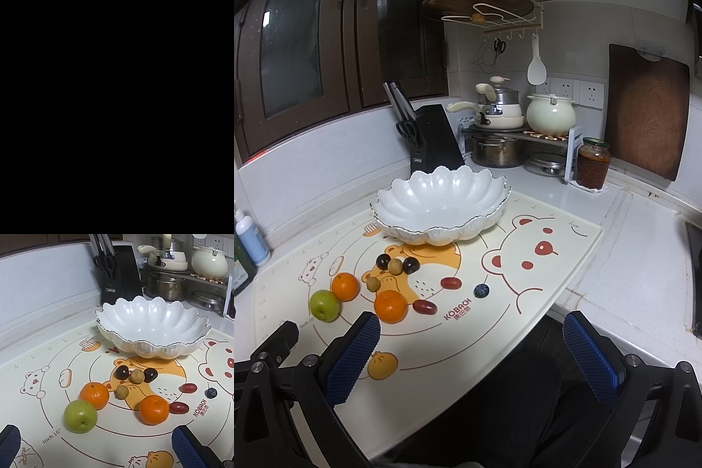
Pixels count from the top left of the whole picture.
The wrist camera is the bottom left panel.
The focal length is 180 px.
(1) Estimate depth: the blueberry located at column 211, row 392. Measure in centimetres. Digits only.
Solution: 28.3
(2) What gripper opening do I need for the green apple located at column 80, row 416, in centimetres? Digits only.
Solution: 4.8
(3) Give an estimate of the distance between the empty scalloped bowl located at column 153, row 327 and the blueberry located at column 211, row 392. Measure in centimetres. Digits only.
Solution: 27.0
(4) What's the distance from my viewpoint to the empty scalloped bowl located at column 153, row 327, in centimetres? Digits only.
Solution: 49.0
